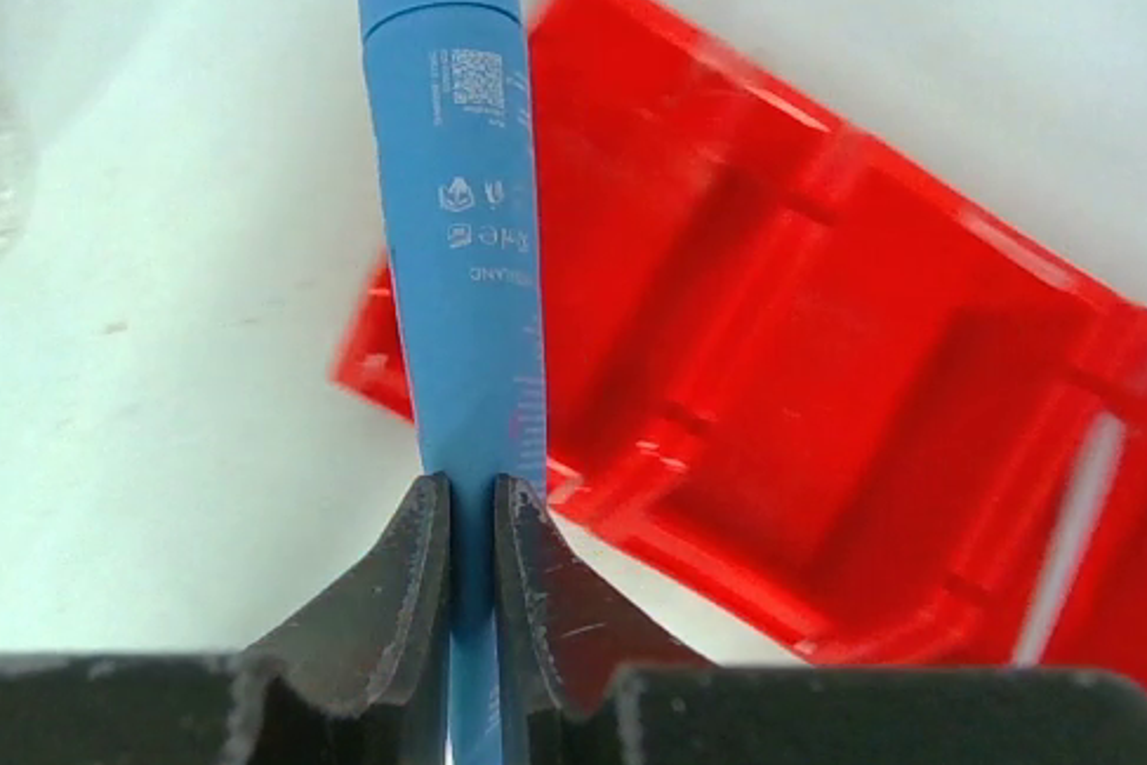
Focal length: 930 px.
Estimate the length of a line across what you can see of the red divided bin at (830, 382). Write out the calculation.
Physical size ≈ 18.0 cm
Edges: (736, 614), (986, 214)
Size in pixels = √((986 - 736)² + (614 - 214)²) = 472 px
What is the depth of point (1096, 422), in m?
0.341
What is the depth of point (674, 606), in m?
0.415
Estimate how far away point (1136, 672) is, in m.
0.381
